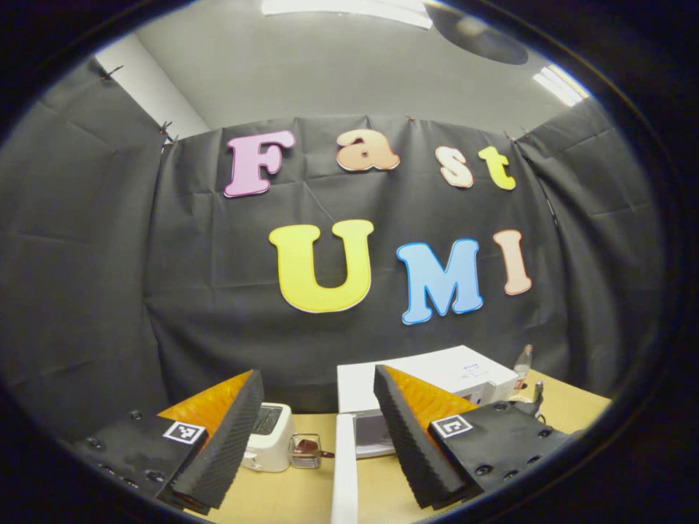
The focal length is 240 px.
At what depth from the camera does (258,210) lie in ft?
2.539

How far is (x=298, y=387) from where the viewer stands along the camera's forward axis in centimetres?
66.1

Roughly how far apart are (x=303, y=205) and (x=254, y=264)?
299 mm

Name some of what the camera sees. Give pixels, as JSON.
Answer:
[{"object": "tabletop", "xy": [290, 494]}]

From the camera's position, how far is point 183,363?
0.611 meters

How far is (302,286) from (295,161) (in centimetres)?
57.2

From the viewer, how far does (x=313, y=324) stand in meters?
0.700

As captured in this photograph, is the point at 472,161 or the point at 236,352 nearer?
the point at 236,352

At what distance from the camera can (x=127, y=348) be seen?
446 mm

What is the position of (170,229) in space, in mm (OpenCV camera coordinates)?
(-663, -146, 679)

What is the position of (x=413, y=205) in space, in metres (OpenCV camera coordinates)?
(0.247, -0.241, 0.842)

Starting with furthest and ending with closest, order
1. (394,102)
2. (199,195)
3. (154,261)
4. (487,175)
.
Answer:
(394,102) > (487,175) > (199,195) > (154,261)

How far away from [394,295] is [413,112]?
2.324m

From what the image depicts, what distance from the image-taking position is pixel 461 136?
990 millimetres

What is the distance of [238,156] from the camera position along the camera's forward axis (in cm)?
82.6

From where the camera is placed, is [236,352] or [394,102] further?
[394,102]

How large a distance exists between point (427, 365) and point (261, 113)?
278.8 centimetres

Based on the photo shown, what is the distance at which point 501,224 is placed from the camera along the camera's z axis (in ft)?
2.909
